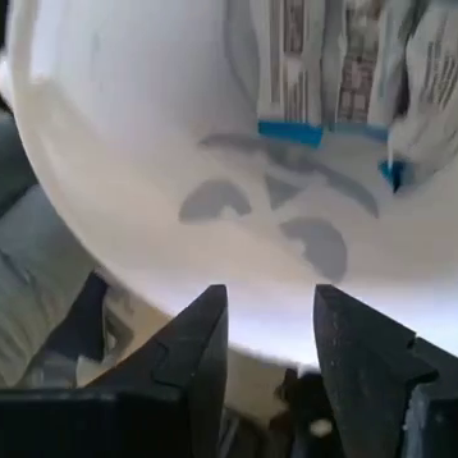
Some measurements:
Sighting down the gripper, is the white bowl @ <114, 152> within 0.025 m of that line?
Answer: nope
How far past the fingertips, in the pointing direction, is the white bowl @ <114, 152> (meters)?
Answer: 0.047 m
